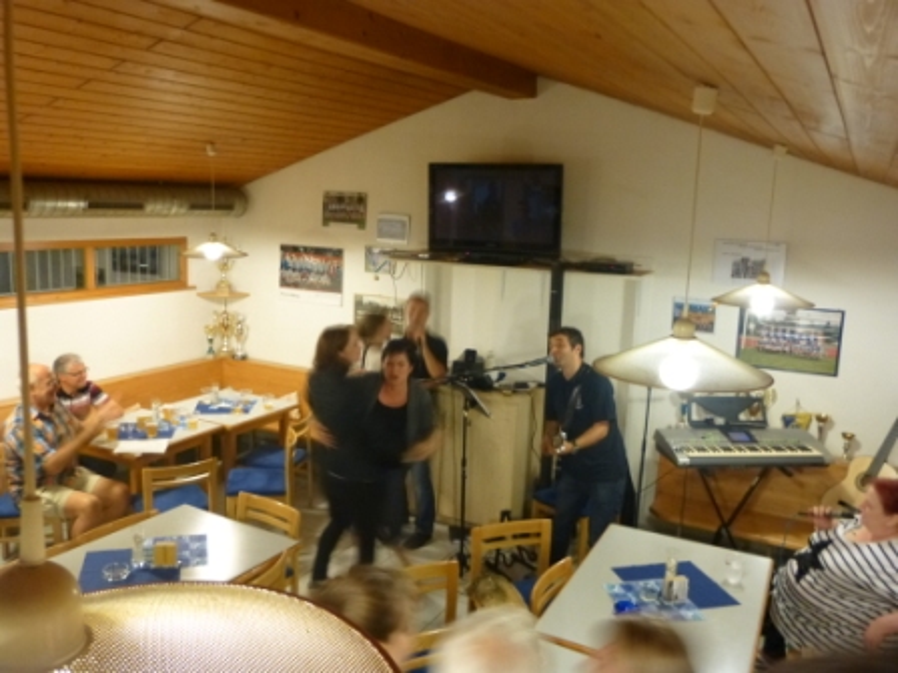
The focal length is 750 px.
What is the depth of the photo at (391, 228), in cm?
610.6
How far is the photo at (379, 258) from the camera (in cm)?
621.9
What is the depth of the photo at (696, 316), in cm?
510.8
